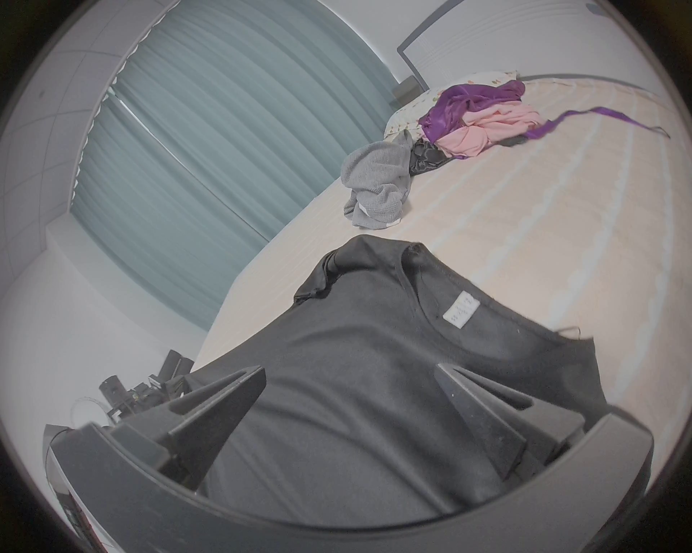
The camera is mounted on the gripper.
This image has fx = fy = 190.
What depth does the camera see point column 336, row 138 at? Measure in m. Return JSON.

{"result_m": 1.22}

So how far is point column 225, row 190 from point column 432, row 347? Measure in m. Return JSON.

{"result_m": 1.74}

Compute the depth of point column 351, row 163 in camera coordinates. Measure in m. Return JSON.

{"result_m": 0.37}

When you look at this photo, can you tell me which of the two, point column 432, row 347 or point column 225, row 190, is positioned farther away from the camera that took it? Return JSON.

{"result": "point column 225, row 190"}

Range to point column 473, row 422? Measure in m. Return JSON.

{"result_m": 0.05}

how far between point column 266, row 183 and point column 380, row 131
Measure in m. Return JSON.

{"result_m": 1.00}

